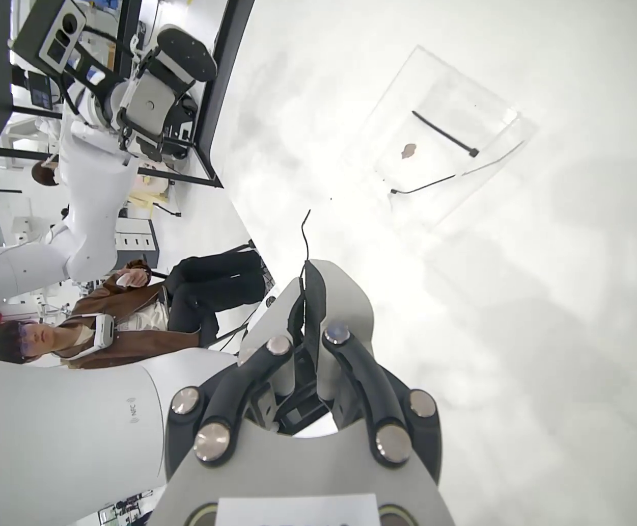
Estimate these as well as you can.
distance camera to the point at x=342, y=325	8.5 centimeters
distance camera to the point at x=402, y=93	21.4 centimeters
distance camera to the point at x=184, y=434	6.1 centimeters
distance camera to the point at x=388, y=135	22.8 centimeters
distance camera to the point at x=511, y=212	16.7 centimeters
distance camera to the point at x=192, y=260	107.1 centimeters
